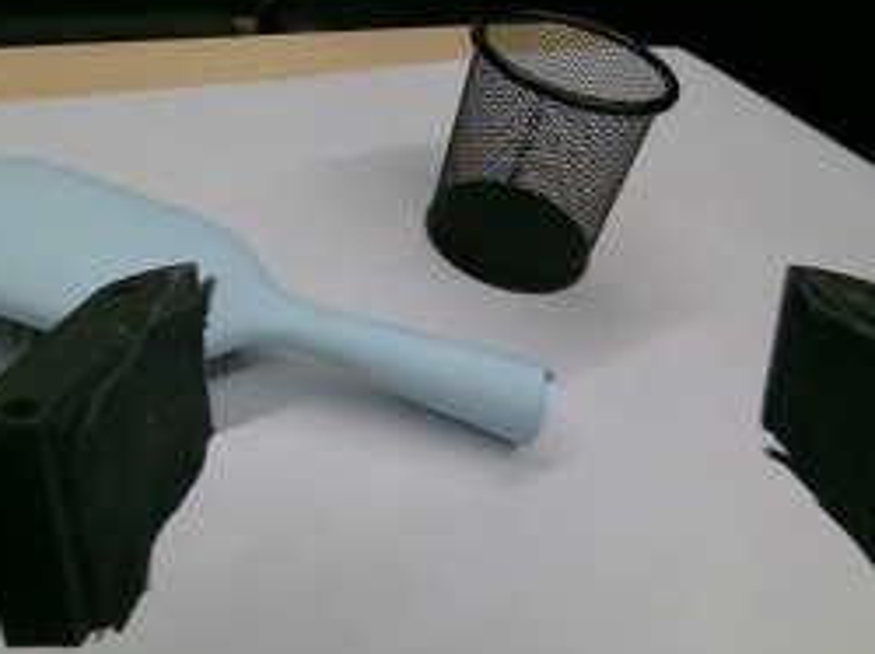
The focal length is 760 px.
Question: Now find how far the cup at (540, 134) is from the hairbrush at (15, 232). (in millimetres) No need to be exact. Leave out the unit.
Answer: 189

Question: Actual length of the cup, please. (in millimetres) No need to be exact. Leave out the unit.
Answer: 126

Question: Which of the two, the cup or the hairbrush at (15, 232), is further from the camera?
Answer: cup

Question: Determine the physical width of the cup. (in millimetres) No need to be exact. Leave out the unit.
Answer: 74

